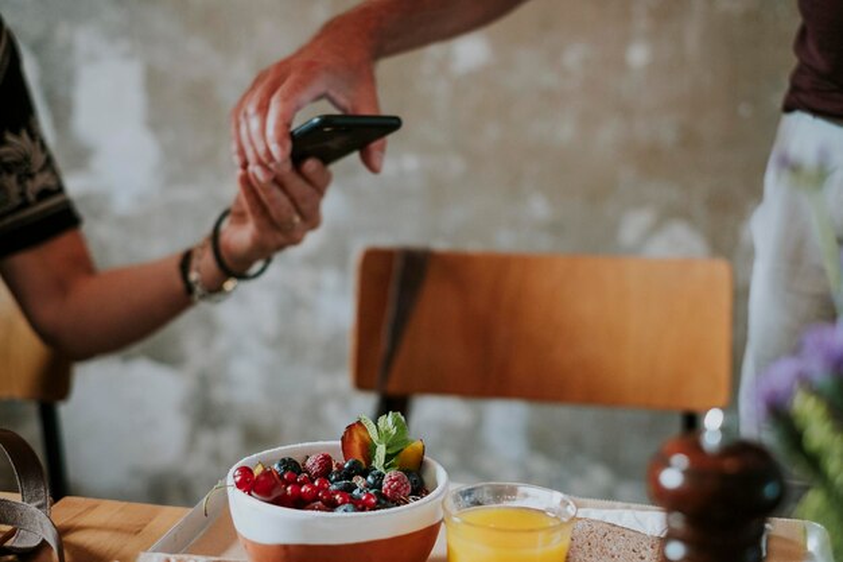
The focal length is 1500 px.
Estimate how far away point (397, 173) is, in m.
1.918
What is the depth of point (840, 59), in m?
1.487
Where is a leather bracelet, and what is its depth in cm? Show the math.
Location: (220, 252)
Opposite edges: (214, 223), (251, 278)
Apparent size = sqrt((251 - 214)^2 + (278 - 223)^2) = 66 px
Real size ≈ 7.0 cm
Distance = focal length * real size / apparent size = 1500 * 7.0 / 66 = 159.1 cm
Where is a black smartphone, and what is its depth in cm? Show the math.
Location: (338, 135)
Opposite edges: (292, 147), (400, 120)
Apparent size = sqrt((400 - 292)^2 + (147 - 120)^2) = 111 px
Real size ≈ 10.3 cm
Distance = focal length * real size / apparent size = 1500 * 10.3 / 111 = 139.2 cm
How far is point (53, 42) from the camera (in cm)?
199.3
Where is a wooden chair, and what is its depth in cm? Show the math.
Location: (546, 329)
Opposite edges: (357, 321), (729, 337)
Apparent size = sqrt((729 - 357)^2 + (337 - 321)^2) = 372 px
Real size ≈ 41.3 cm
Distance = focal length * real size / apparent size = 1500 * 41.3 / 372 = 166.5 cm
